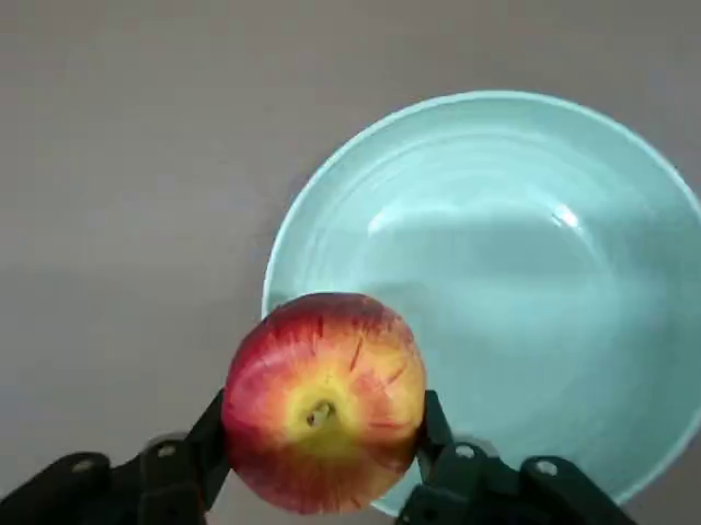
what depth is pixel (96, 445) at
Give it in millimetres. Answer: Pixel (96, 445) sits about 244 mm away.
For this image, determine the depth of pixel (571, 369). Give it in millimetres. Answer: 204 mm or so.
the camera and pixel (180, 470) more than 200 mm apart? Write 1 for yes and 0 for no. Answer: 0
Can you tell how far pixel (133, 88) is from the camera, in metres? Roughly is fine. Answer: Looks like 0.22 m.
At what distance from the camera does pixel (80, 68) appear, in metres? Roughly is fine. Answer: Pixel (80, 68) sits about 0.23 m away.
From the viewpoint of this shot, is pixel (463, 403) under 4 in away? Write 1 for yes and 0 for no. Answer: 0
